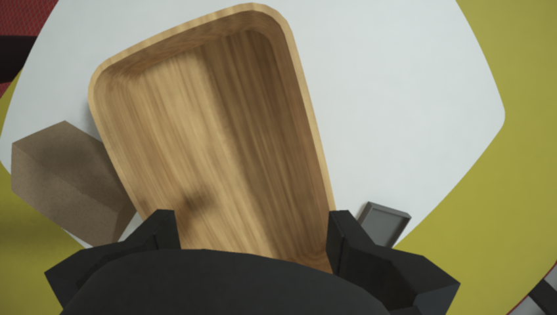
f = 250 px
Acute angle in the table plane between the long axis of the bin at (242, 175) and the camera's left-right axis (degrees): 74
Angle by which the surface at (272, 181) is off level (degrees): 0
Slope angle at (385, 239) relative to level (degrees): 1
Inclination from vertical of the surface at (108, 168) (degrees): 0
